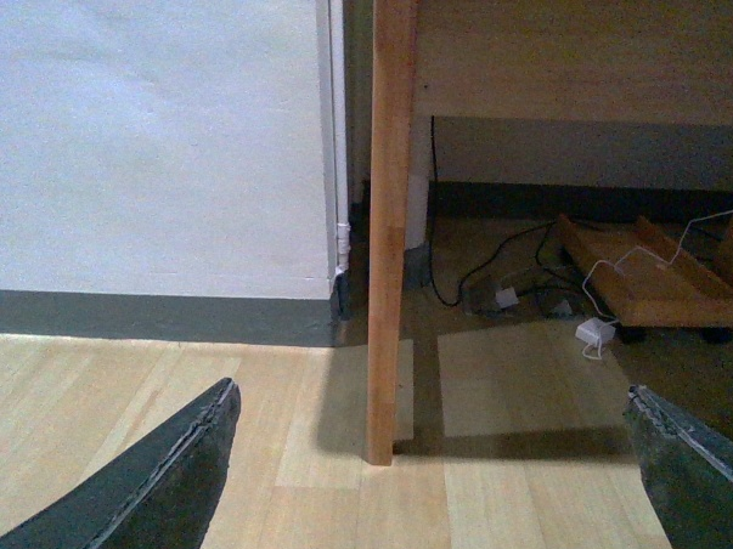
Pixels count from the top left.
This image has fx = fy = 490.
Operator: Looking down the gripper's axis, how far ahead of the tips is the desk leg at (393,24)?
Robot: 420 millimetres
